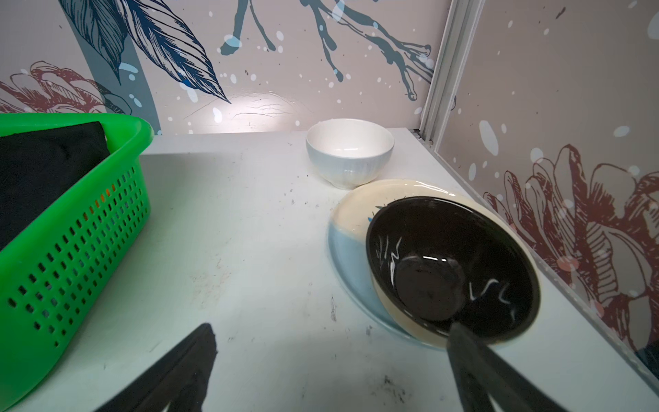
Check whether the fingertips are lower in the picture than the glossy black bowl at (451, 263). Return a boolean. True.
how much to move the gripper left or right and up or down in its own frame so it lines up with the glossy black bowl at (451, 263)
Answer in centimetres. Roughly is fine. Aligning the claw with the glossy black bowl at (451, 263) in the gripper's frame takes 11 cm to the right and 5 cm down.
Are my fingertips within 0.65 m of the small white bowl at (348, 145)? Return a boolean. true
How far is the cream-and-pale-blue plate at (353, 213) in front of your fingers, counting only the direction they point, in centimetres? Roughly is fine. Measured along the approach axis, the fingertips are short of the cream-and-pale-blue plate at (353, 213) by 19 cm.
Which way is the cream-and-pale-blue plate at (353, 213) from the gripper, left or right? Horizontally, the cream-and-pale-blue plate at (353, 213) is offset from the gripper to the right.
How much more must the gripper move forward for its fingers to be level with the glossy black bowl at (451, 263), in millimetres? In the gripper's forward direction, the gap from the tips to the glossy black bowl at (451, 263) measures 100 mm.
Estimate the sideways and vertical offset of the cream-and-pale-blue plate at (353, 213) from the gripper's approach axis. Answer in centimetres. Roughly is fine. To line the gripper up with the cream-and-pale-blue plate at (353, 213) in its own frame, it should move 3 cm to the right and 5 cm down.
